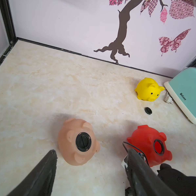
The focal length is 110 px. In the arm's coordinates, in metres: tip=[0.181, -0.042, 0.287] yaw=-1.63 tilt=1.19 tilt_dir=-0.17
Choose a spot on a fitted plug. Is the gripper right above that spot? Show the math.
Fitted plug: pixel (83, 141)
Where the gripper would land: (63, 182)
Error right in the picture ~ 0.034 m
Error up in the picture ~ 0.074 m
Picture right, in the arm's axes = (cos(yaw), sin(yaw)) = (cos(-1.63), sin(-1.63)) = (-0.059, -0.998)
Picture up, in the arm's axes = (-sin(yaw), cos(yaw)) = (0.998, -0.059)
Move = error right * picture right + error up * picture up = 0.034 * (-0.059, -0.998) + 0.074 * (0.998, -0.059) = (0.072, -0.038) m
New position = tip + move = (0.181, -0.042) + (0.072, -0.038) = (0.253, -0.080) m
Distance to move = sqrt(0.072**2 + (-0.038)**2) = 0.081 m
Lined up (within 0.02 m)? 0.081 >= 0.02, so no
